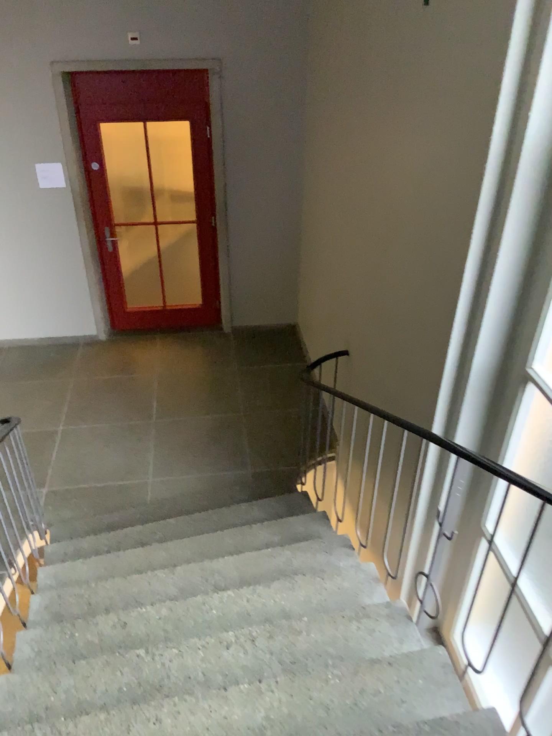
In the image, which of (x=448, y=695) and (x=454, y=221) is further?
(x=454, y=221)

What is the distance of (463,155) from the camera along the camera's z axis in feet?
7.31

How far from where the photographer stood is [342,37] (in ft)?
12.5

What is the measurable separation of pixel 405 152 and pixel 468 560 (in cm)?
194

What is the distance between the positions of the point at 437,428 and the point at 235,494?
78.8 inches

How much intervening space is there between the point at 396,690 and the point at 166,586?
4.16ft

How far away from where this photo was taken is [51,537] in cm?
370

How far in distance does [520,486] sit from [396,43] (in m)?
2.04

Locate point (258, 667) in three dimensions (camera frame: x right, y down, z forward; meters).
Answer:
(-0.06, 1.13, 2.26)

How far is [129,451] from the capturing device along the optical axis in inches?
184

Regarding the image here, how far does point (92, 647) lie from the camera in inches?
97.5

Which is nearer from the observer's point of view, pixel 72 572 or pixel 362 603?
pixel 362 603

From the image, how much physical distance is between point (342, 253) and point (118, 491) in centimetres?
226

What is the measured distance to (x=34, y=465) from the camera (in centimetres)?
437

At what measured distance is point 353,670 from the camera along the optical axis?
2.21m

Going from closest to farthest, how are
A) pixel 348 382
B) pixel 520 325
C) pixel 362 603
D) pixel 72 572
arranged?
1. pixel 520 325
2. pixel 362 603
3. pixel 72 572
4. pixel 348 382

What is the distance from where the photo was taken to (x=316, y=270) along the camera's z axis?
4.97 metres

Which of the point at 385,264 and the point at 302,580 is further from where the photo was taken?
the point at 385,264

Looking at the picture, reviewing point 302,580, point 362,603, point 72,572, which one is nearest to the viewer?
point 362,603

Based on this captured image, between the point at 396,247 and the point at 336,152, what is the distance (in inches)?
54.1

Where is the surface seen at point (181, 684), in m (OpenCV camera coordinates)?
(-0.33, 1.15, 2.18)

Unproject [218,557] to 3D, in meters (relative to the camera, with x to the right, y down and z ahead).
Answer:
(-0.29, 1.02, 3.16)

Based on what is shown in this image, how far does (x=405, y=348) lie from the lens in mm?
3059
